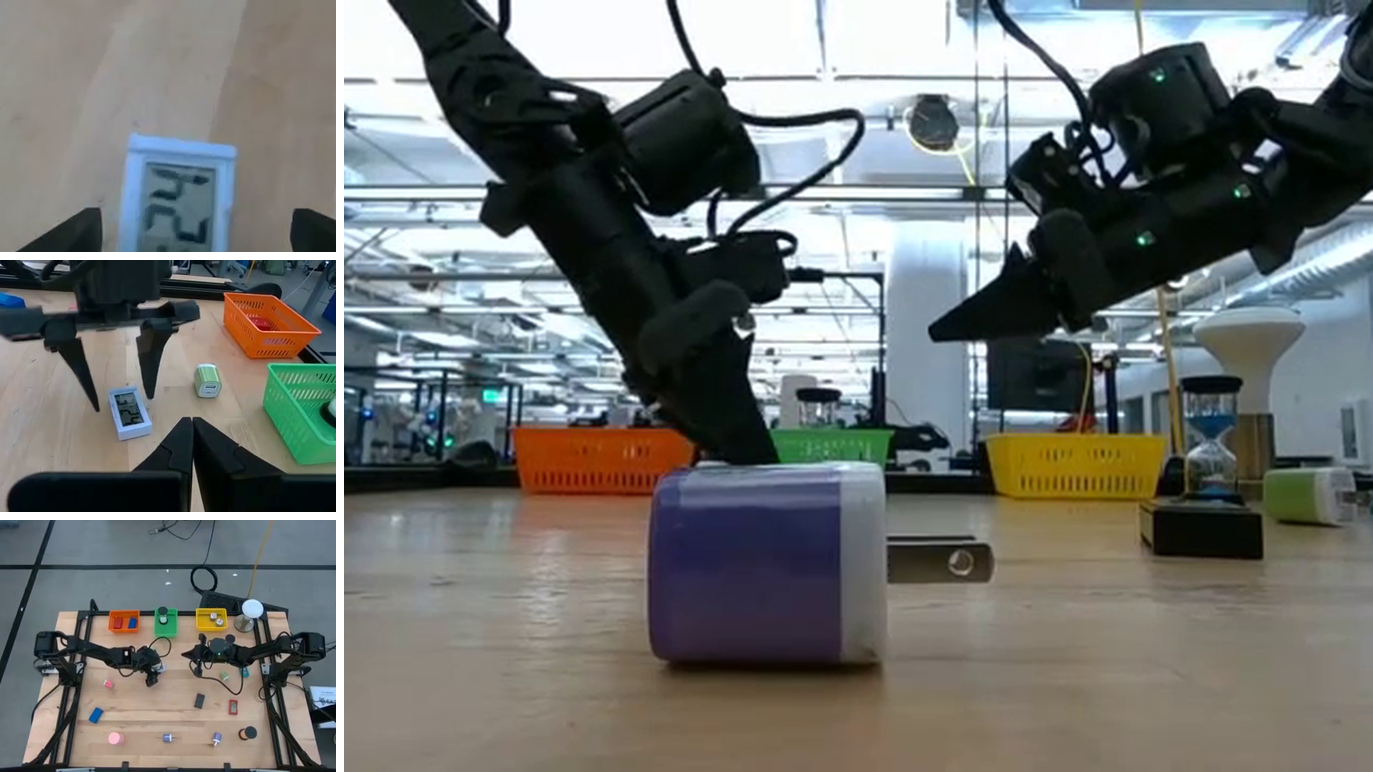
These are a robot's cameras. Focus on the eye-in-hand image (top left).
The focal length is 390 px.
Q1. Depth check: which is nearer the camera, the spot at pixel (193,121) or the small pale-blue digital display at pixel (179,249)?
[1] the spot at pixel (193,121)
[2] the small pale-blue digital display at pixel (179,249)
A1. 2

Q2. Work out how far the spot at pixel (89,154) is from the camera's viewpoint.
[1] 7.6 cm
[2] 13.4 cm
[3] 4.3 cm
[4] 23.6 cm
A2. 2

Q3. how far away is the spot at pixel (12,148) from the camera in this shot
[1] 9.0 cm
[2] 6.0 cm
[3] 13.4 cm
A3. 3

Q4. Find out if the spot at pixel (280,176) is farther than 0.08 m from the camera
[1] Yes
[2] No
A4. 1

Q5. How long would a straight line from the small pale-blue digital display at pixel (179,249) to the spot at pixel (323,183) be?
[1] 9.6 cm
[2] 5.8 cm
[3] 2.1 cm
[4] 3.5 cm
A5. 2

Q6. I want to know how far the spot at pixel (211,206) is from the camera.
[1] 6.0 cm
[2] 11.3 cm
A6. 2

